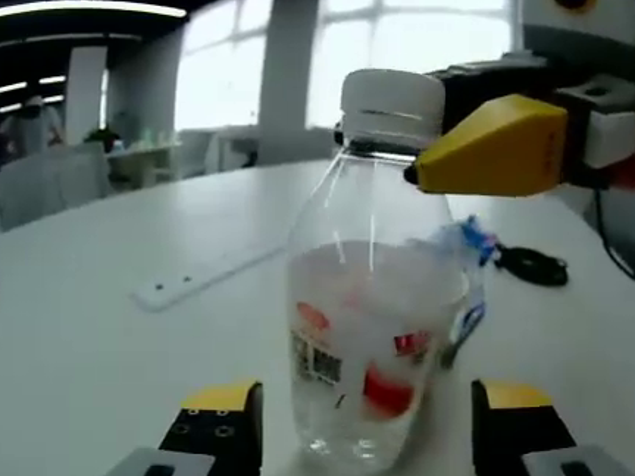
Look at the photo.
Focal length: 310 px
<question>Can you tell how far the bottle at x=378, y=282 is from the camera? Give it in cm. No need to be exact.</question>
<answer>The bottle at x=378, y=282 lies at roughly 8 centimeters from the camera.</answer>
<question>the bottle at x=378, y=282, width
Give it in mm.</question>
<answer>The span of the bottle at x=378, y=282 from edge to edge is 54 millimeters.</answer>
